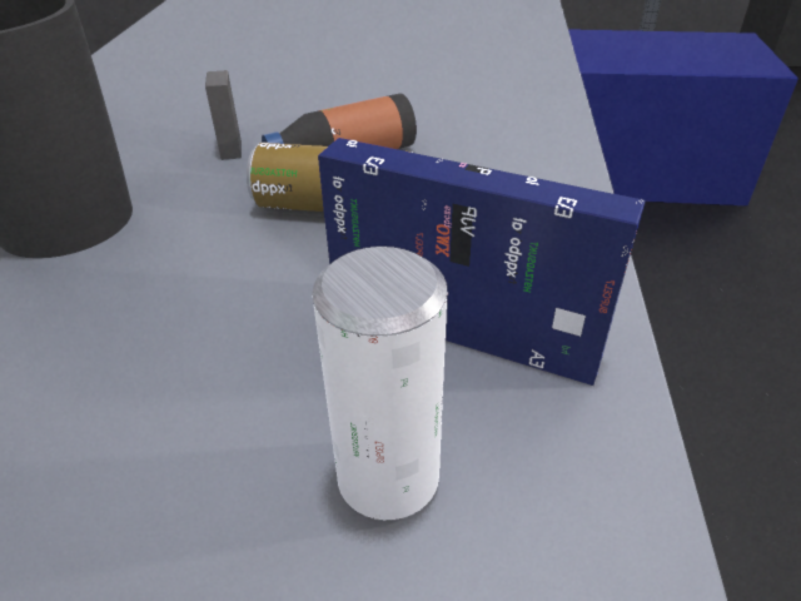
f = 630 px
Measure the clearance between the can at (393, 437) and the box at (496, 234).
0.082 m
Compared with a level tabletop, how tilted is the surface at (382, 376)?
90°
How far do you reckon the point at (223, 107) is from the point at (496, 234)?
0.343 m
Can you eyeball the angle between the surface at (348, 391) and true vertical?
0°
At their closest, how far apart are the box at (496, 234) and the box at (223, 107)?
0.230 m
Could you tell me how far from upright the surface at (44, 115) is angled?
2°
